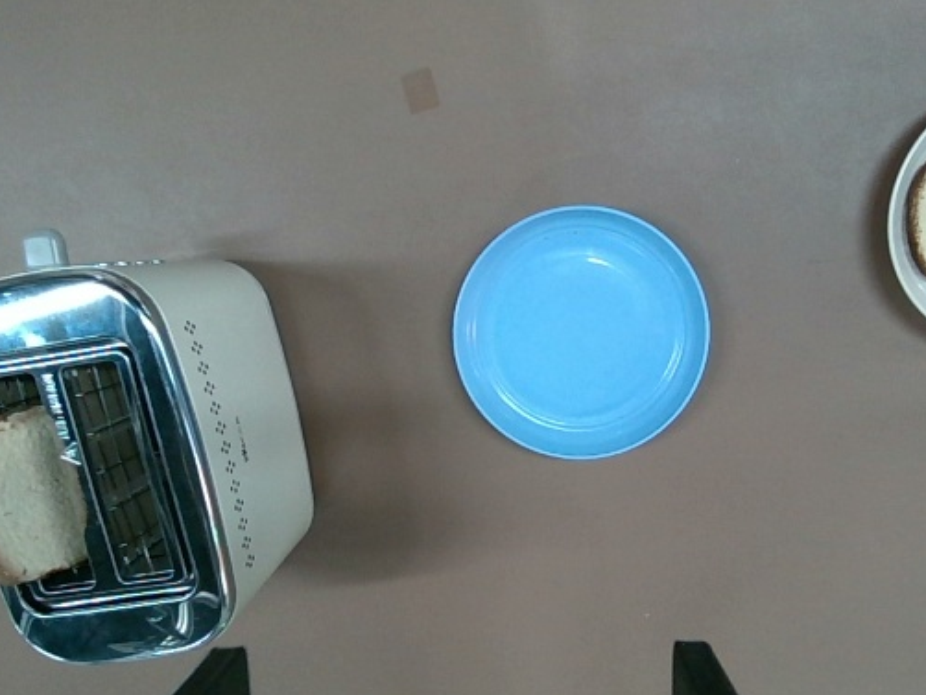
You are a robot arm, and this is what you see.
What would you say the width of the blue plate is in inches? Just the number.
8.0
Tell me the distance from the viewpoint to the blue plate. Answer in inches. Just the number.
22.6
